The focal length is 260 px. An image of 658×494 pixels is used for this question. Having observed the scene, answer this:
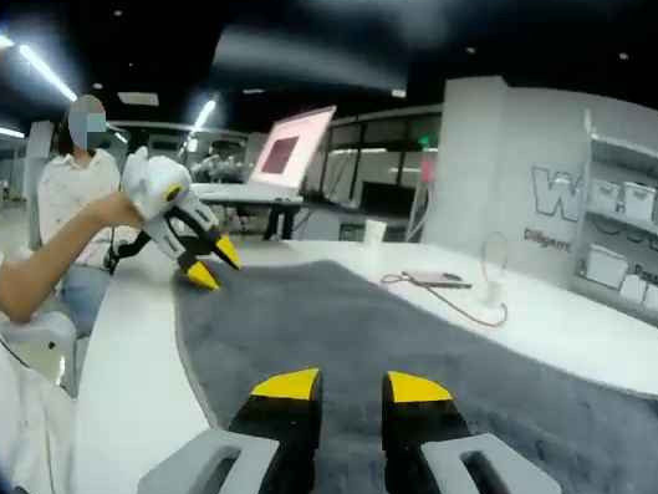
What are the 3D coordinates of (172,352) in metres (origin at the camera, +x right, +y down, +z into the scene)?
(-0.145, 0.095, 0.197)

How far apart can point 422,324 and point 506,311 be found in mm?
231

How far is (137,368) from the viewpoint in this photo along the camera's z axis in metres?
0.160

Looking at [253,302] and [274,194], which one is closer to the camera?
[253,302]

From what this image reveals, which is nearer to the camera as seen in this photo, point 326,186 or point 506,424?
point 506,424

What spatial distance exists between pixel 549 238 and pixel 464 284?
7.176 ft

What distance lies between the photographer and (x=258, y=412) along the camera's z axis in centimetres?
7.3

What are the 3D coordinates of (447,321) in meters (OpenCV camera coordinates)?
(0.171, 0.109, 0.345)

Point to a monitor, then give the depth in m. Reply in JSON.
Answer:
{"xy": [289, 146], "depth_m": 0.682}

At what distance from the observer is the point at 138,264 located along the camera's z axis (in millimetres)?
375

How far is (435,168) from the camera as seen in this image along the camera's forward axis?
8.748 ft

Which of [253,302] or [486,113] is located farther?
[486,113]

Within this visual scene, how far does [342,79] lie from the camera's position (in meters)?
0.545

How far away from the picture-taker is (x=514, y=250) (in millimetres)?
2146

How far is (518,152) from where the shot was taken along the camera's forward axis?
205.0 cm

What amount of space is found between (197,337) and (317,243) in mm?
594

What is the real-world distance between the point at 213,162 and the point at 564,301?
4290 millimetres

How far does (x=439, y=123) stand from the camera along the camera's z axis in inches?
128.30
